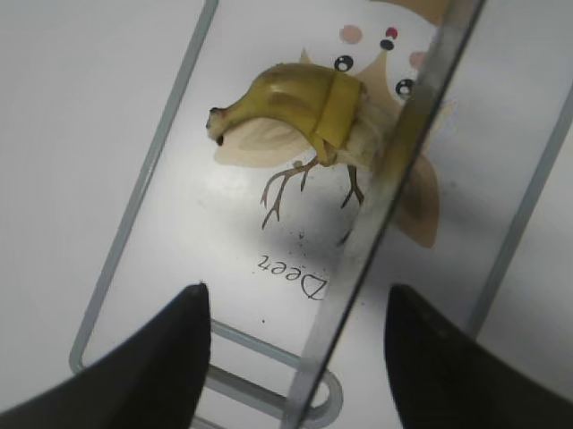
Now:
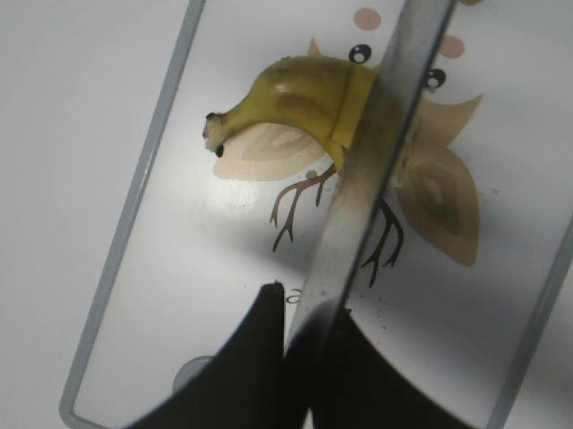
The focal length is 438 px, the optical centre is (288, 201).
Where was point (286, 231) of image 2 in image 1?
[273, 211]
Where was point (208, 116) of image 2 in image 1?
[211, 110]
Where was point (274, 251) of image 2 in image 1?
[263, 228]
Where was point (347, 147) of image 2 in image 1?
[328, 141]
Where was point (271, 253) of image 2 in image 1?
[260, 230]
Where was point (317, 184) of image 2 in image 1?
[302, 172]
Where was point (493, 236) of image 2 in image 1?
[450, 223]
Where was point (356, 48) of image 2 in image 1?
[341, 59]
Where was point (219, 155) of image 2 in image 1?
[220, 144]
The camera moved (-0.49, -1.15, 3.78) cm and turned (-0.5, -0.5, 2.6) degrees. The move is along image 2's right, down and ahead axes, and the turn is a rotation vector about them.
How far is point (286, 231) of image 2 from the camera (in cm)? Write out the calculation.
Same point in image 1: (273, 211)
Lens distortion: small
With the camera's turn undone = (273, 211) rotated by (0.5, 0.5, -2.6) degrees = (277, 208)
Parallax in y = 208 − 231 = -23 px
Pixels from centre = 208 − 201 = 7 px
Depth = (focal length × move down − pixels from centre × move ahead) / parallax = (438 × (-1.15) − 7 × 3.78) / (-23) = (-503.7 − 26.46) / (-23) = -530.16 / (-23) = 23.1 cm
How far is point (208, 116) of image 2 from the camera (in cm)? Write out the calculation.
Same point in image 1: (211, 110)
Lens distortion: small
With the camera's turn undone = (211, 110) rotated by (0.5, 0.5, -2.6) degrees = (211, 110)
Parallax in y = 110 − 116 = -6 px, too small to triangulate
Depth ≈ 21.9 cm
